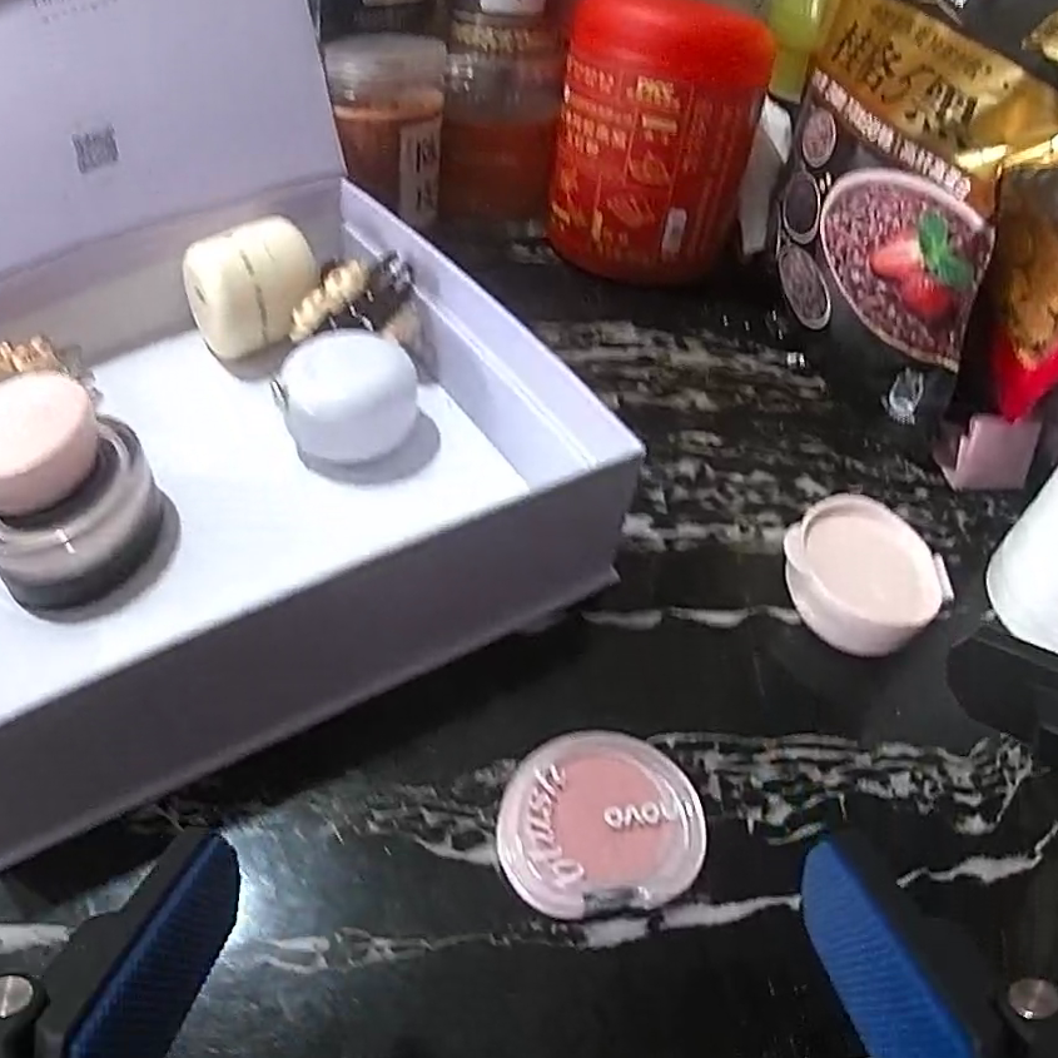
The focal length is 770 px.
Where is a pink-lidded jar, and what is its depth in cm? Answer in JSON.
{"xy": [48, 487], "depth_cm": 20.3}
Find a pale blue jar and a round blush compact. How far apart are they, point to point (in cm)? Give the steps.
Pale blue jar: at (351, 397), depth ≈ 24.8 cm
Round blush compact: at (600, 823), depth ≈ 19.8 cm
Gap across the image ≈ 15.1 cm
Depth gap = 24.8 − 19.8 = 5.0 cm
Distance = √(gap across the image² + depth gap²) = √(15.1² + 5.0²) = 15.9 cm
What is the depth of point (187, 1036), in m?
0.16
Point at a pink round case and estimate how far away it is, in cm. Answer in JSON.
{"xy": [865, 572], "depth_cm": 25.1}
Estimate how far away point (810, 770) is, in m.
0.22
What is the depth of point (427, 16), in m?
0.32
